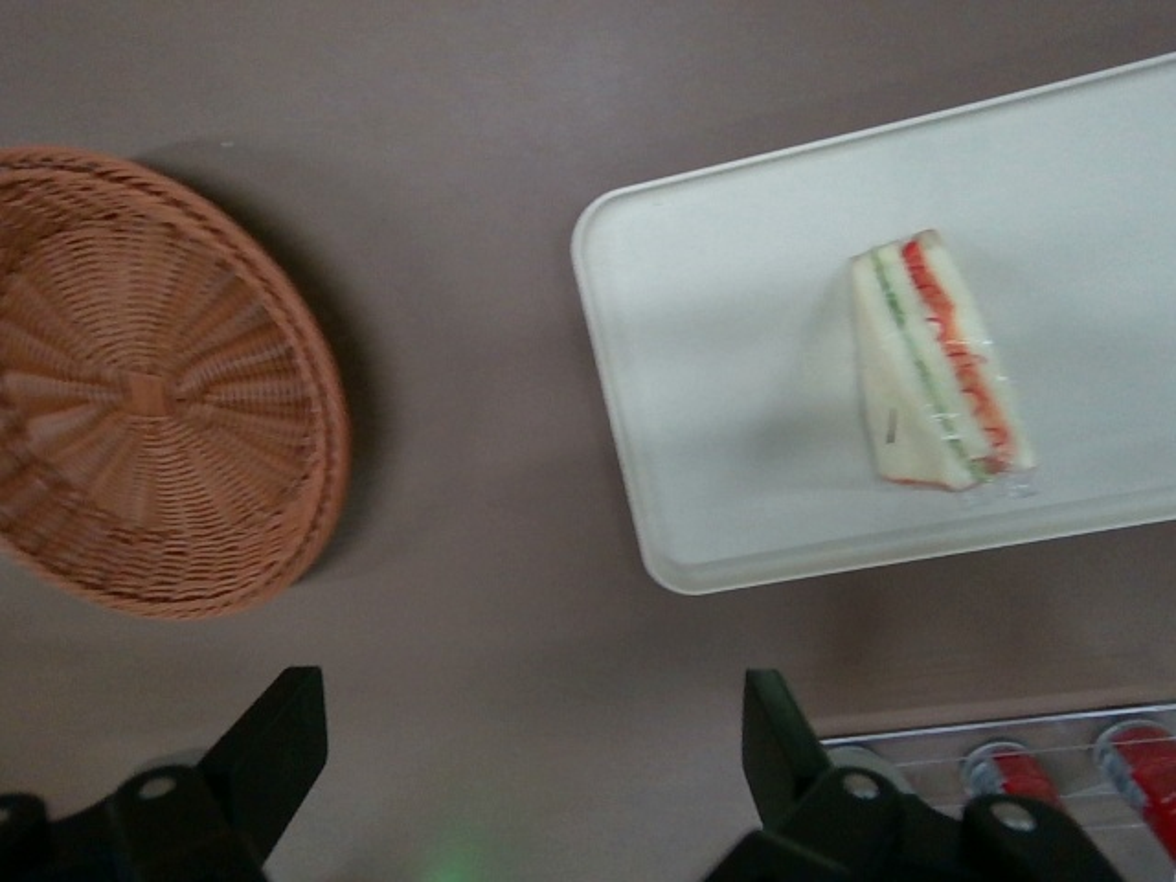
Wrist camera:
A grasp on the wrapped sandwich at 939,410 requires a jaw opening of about 3 in.
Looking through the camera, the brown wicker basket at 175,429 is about 18 in away.
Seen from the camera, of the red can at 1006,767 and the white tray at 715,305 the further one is the red can.
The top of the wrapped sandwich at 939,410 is 4 in above the table.
